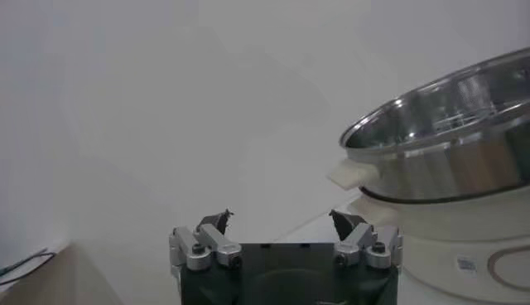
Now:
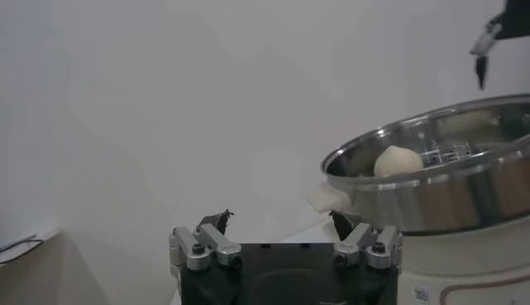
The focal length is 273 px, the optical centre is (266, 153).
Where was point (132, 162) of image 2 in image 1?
[137, 163]
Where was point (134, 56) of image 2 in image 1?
[128, 53]
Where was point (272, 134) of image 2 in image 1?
[279, 121]
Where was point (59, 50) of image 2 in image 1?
[49, 55]
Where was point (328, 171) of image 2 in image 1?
[347, 145]
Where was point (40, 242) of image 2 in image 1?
[52, 255]
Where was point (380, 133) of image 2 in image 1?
[398, 102]
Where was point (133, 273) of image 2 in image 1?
[150, 278]
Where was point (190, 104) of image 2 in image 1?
[191, 98]
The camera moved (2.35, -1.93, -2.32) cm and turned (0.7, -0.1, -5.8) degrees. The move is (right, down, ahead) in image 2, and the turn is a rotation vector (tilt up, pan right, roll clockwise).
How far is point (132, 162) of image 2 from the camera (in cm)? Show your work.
Match in image 1: (137, 163)
Lens distortion: small
With the camera's turn undone = (137, 163) rotated by (-0.7, 0.1, 5.8) degrees = (137, 153)
Shift in y = 153 - 162 = -9 px, too small to triangulate
Estimated depth ≈ 67.4 cm
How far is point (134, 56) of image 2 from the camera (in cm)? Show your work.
Match in image 1: (128, 53)
Lens distortion: small
With the camera's turn undone = (128, 53) rotated by (-0.7, 0.1, 5.8) degrees = (140, 44)
Shift in y = 44 - 56 = -12 px
Pixels from centre = 44 - 153 = -109 px
Depth = (focal length * move down - pixels from centre * move ahead) / shift = (273 * (-1.93) - (-109) * (-2.32)) / (-12) = (-526.89 - 252.88) / (-12) = -779.77 / (-12) = 65.0 cm
